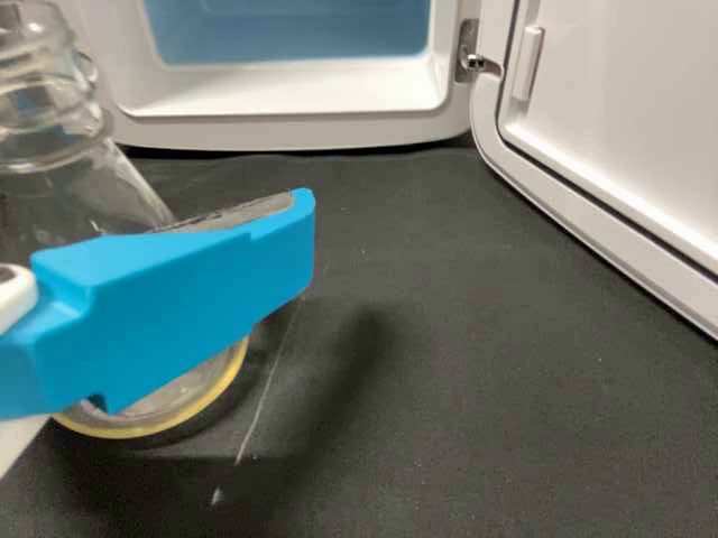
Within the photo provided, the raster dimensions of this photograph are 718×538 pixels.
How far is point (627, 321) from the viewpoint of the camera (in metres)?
0.234

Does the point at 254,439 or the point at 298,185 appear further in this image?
the point at 298,185

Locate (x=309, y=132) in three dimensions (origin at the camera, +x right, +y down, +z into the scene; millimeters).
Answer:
(-35, -94, 341)

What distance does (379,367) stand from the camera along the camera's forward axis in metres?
0.218

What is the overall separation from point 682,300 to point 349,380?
155 mm

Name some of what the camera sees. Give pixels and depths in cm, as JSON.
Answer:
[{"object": "flask", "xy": [67, 168], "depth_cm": 14.1}]

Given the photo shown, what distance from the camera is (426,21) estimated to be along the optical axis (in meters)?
0.393

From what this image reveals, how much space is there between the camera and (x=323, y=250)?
0.903 feet

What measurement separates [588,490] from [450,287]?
108 mm

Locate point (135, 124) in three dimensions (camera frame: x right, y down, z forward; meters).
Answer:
(-0.156, -0.099, 0.342)

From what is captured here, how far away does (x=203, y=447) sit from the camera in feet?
0.630

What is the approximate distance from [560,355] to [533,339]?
1.3 centimetres

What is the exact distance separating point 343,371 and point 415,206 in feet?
0.415

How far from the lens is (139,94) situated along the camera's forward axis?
346 mm

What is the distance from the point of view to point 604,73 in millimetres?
226

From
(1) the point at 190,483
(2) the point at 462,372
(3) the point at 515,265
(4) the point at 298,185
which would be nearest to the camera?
(1) the point at 190,483

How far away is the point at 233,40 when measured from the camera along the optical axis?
0.414 m

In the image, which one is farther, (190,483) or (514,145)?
(514,145)
